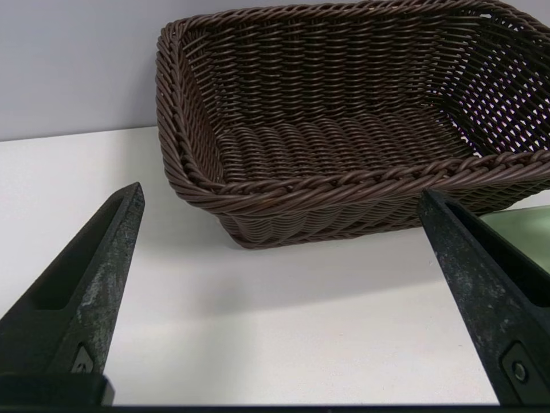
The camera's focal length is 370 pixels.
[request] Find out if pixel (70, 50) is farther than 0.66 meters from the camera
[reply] nope
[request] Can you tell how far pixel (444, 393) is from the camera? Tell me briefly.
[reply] In camera coordinates, pixel (444, 393) has a depth of 0.222 meters.
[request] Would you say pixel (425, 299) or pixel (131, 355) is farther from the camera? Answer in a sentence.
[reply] Comparing pixel (425, 299) with pixel (131, 355), the object at greater depth is pixel (425, 299).
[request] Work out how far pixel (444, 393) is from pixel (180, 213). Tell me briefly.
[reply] Pixel (444, 393) and pixel (180, 213) are 0.221 meters apart.
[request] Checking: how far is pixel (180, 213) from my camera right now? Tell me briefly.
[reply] Judging by eye, pixel (180, 213) is 0.300 meters from the camera.
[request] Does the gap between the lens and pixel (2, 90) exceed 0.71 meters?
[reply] nope
